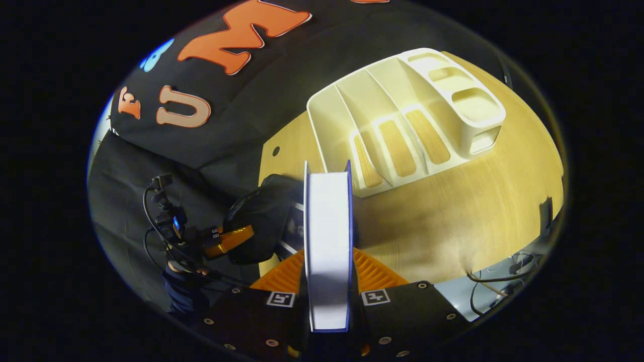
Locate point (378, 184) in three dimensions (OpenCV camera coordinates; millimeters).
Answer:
(129, -2, 364)

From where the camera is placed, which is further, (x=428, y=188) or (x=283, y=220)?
(x=283, y=220)

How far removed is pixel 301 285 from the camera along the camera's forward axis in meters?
0.085

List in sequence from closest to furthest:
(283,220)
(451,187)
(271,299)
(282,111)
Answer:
(271,299) → (451,187) → (283,220) → (282,111)

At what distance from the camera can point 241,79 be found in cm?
39.7

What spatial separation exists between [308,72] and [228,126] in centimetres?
45.5

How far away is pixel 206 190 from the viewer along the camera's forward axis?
2.619ft

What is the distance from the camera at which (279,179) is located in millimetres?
525

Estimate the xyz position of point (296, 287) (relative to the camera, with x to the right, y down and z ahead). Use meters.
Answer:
(-0.016, 0.072, 0.080)

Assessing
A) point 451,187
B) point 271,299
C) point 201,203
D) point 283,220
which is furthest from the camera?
point 201,203

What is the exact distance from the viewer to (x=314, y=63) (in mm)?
389

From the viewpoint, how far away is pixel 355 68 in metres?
0.423

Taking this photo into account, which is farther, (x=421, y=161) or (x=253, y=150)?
(x=253, y=150)

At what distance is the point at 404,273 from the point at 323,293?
0.244 m

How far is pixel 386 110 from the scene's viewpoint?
36.2cm

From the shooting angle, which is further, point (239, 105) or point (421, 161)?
point (239, 105)

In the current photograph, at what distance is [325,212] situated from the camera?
0.127m

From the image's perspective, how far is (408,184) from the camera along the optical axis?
0.312 metres

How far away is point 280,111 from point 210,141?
1.403 ft

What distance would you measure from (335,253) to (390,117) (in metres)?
0.412

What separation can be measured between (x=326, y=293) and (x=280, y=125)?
766mm

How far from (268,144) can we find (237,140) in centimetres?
17.8

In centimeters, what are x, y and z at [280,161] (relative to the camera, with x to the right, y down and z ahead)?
(-18.3, -11.8, 67.8)
